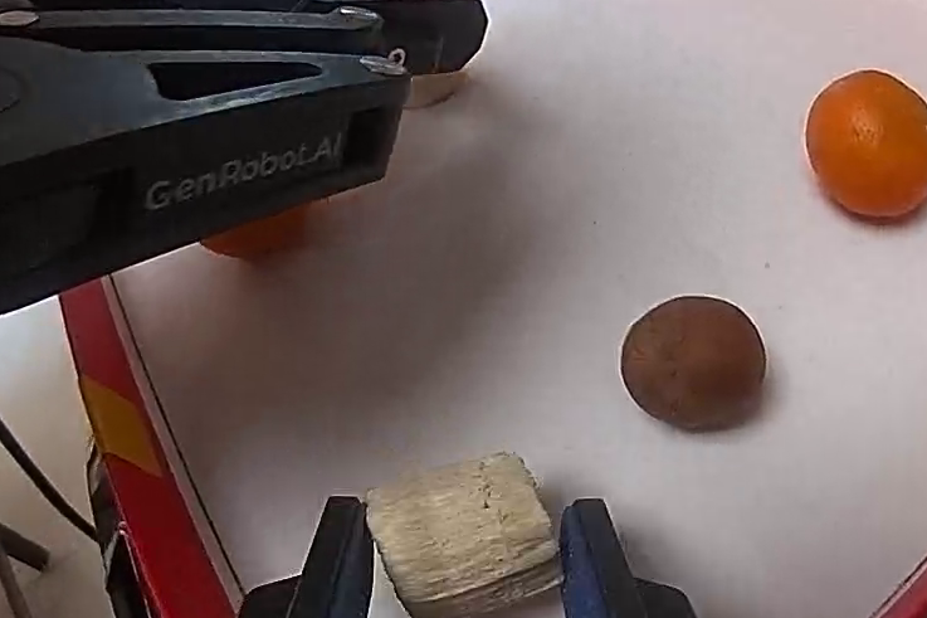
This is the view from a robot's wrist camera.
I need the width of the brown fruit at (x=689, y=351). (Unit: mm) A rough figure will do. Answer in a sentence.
To grasp the brown fruit at (x=689, y=351), the gripper must open about 26 mm.
